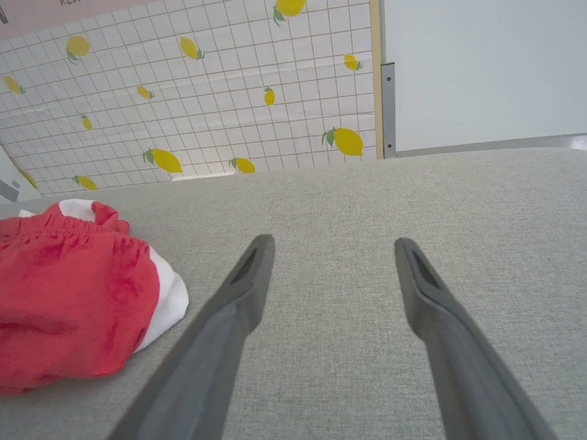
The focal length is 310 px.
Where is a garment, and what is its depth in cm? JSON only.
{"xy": [72, 293], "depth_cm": 17.8}
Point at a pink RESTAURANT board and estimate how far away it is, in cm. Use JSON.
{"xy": [146, 112], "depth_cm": 88.1}
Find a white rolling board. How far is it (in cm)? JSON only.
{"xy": [535, 66], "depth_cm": 89.5}
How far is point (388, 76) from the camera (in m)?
0.932
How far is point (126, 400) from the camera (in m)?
0.181
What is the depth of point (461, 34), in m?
0.867
